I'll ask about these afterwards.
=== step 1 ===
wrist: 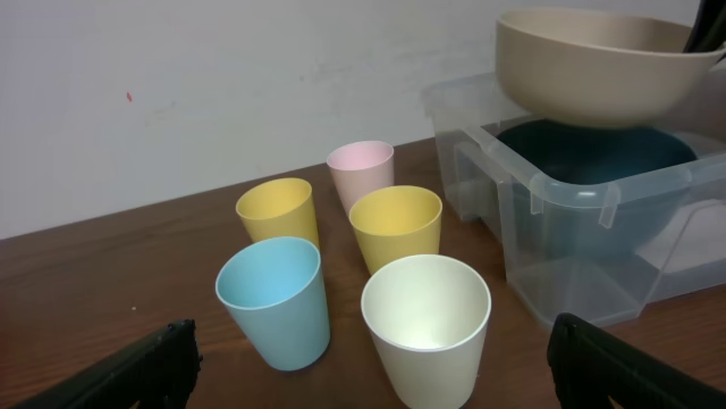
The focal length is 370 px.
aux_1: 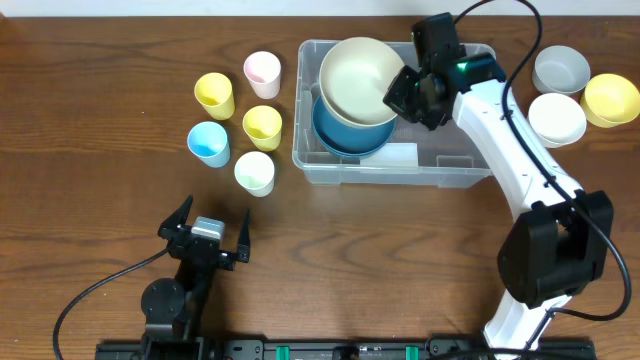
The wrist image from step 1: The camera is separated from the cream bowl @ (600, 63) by 23.4 cm.
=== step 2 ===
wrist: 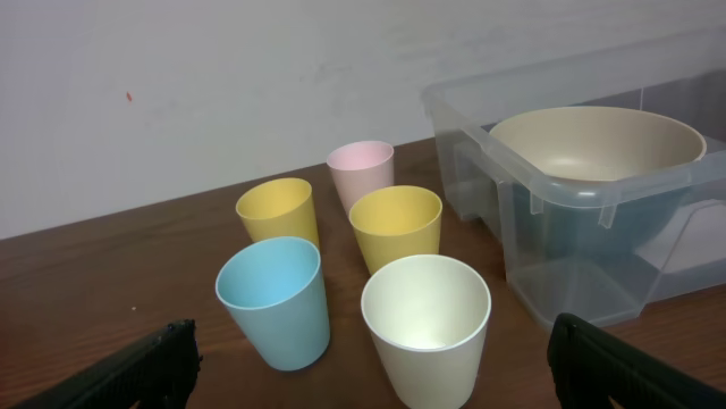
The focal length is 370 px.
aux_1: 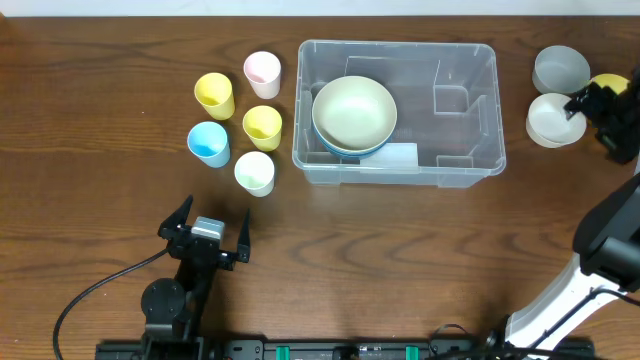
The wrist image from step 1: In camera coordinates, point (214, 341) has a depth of 32.9 cm.
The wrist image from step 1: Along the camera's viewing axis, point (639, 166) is 33.3 cm out.
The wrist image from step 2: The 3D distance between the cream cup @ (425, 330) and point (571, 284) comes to 10.8 cm.
